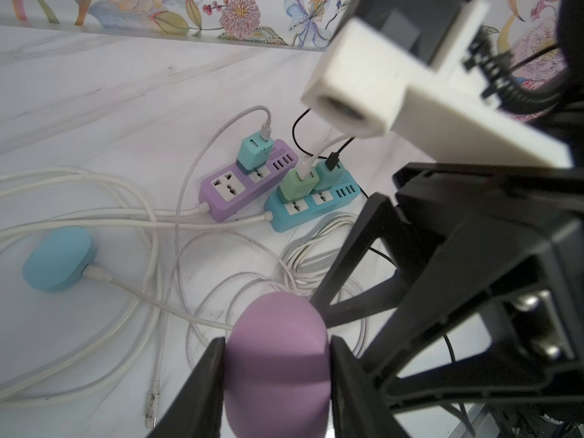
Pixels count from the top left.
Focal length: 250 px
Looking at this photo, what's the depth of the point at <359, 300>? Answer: ~151 mm
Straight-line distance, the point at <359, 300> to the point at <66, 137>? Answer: ~380 mm
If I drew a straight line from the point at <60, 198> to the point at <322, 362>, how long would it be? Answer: ~329 mm
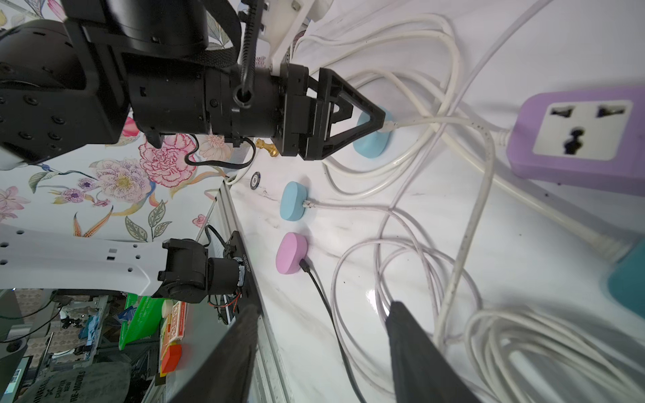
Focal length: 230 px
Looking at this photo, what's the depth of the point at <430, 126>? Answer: ~232 mm
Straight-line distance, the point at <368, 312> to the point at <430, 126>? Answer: ~193 mm
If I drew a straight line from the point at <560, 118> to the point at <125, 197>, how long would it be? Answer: ~799 mm
